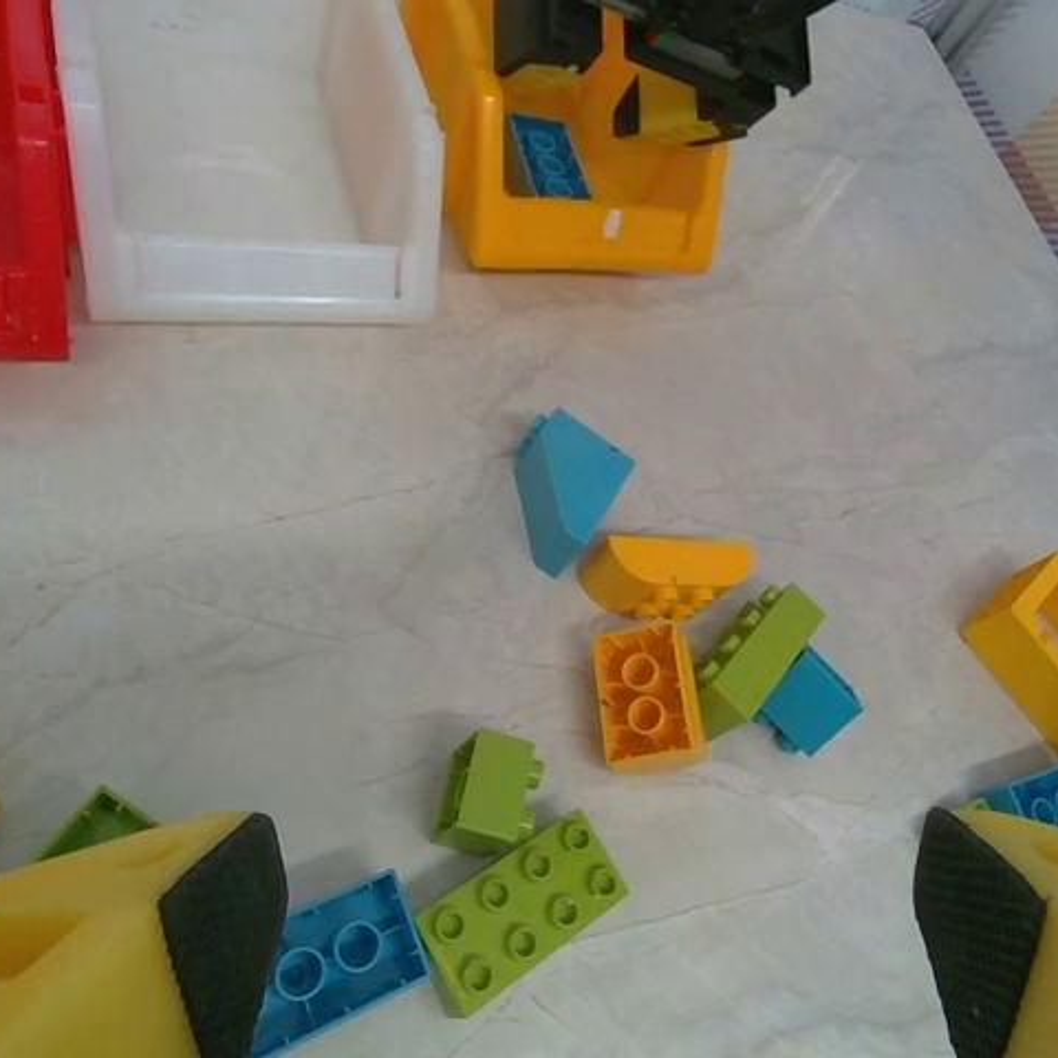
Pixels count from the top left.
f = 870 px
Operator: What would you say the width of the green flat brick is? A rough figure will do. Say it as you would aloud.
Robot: three centimetres
